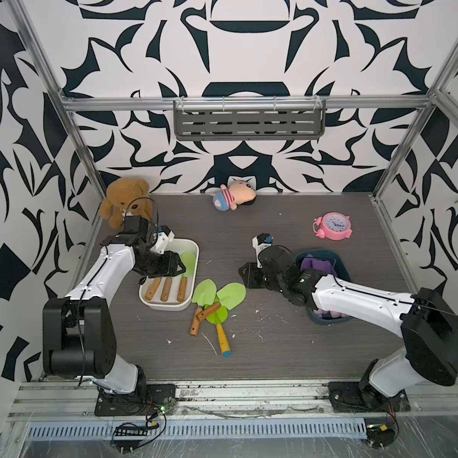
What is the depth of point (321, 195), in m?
1.237
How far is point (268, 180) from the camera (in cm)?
122.7
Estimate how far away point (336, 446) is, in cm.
69.6
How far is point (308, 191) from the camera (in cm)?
127.8
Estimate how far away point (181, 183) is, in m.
1.229
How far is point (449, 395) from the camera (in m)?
0.778
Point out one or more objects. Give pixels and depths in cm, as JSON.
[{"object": "pink alarm clock", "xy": [333, 225], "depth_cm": 109.7}, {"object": "black connector box", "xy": [378, 434], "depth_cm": 72.7}, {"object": "small plush doll", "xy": [240, 192], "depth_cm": 113.4}, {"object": "teal storage box", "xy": [341, 270], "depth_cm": 95.8}]
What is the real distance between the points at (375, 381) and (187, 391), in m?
0.464
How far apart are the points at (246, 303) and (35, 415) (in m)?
0.624
